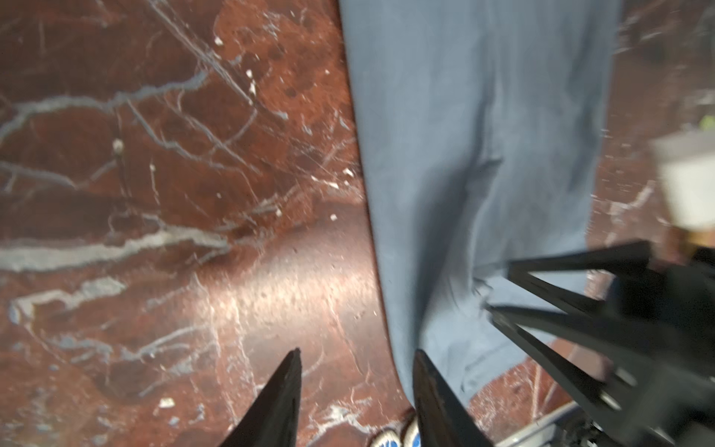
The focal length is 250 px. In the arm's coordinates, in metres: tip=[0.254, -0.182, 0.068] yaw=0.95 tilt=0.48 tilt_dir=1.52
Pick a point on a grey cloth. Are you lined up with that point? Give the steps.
Grey cloth: pixel (480, 79)
Going straight down, the gripper lands at: (311, 292)
Error right in the image ~ 0.116 m
Error up in the image ~ 0.120 m
Image right, in the arm's axes = (cos(yaw), sin(yaw)) = (cos(0.95), sin(0.95)) = (0.582, 0.813)
Image up, in the arm's axes = (-sin(yaw), cos(yaw)) = (-0.813, 0.582)
Move = error right * image right + error up * image up = 0.116 * (0.582, 0.813) + 0.120 * (-0.813, 0.582) = (-0.030, 0.164) m
Target = tip + move = (0.254, -0.182) + (-0.030, 0.164) = (0.224, -0.018) m
Length of the move = sqrt((-0.030)**2 + 0.164**2) = 0.167 m
Lined up (within 0.02 m)? 0.167 >= 0.02, so no
